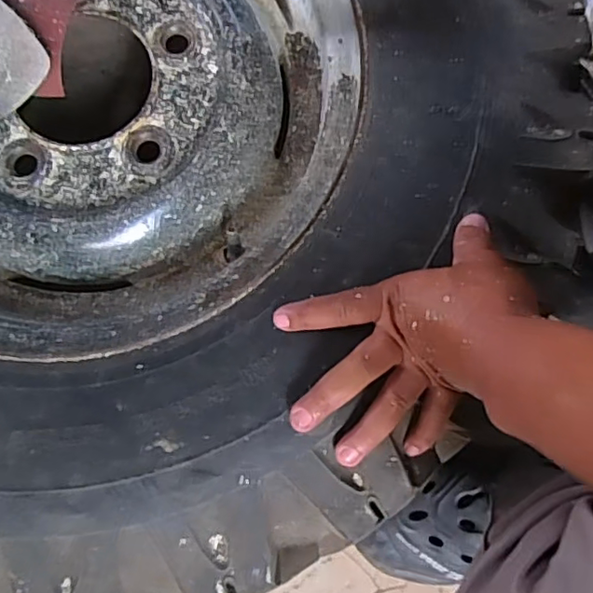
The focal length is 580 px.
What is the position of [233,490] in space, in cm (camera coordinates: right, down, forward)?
(-3.8, 11.6, 35.6)

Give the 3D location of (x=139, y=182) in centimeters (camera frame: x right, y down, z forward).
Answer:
(-12.3, -8.9, 44.1)

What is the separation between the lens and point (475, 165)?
15.27 inches

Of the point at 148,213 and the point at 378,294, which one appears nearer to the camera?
the point at 378,294

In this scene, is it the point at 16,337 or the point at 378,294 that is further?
the point at 16,337

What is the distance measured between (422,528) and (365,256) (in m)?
0.257

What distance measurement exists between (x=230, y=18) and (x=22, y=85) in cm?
17.1

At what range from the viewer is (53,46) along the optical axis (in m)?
0.425

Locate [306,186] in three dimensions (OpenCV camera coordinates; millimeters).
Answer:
(7, -83, 427)

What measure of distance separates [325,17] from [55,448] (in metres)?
0.374

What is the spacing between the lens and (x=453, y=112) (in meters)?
0.397

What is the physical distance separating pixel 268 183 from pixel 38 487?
271mm

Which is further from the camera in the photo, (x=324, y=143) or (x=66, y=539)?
(x=324, y=143)

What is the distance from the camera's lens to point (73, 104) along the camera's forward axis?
1.966 feet

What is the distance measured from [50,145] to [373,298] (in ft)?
0.924

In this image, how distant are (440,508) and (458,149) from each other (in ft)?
0.978

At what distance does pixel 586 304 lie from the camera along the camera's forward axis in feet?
1.776

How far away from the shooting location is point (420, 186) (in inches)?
15.37

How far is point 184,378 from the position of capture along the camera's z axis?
372 mm

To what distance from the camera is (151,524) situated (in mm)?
354

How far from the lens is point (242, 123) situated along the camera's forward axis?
43.7cm
